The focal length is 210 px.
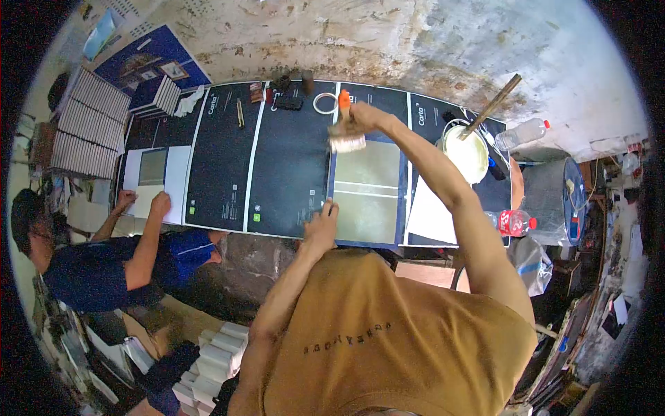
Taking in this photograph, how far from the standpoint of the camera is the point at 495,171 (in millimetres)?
749

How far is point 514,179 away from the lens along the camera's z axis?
1.124 m

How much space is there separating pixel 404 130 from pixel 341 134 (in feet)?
0.612

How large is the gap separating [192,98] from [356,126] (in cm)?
82.2

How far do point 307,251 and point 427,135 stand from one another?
637mm

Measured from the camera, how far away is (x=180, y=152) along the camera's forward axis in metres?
0.739

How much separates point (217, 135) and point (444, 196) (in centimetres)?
82.5

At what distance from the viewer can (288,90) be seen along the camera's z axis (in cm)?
74.4

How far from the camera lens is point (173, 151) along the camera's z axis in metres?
0.741

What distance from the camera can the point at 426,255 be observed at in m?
1.619

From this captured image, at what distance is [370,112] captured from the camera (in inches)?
17.35

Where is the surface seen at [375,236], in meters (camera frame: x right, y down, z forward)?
(0.133, 0.088, 0.635)

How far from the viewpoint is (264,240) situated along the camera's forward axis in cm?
152.7

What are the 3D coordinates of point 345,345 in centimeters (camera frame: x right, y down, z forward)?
(1.8, 19.1, 24.7)

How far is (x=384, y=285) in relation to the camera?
1.293ft

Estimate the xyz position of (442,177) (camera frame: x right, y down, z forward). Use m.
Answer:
(0.206, -0.056, 0.358)
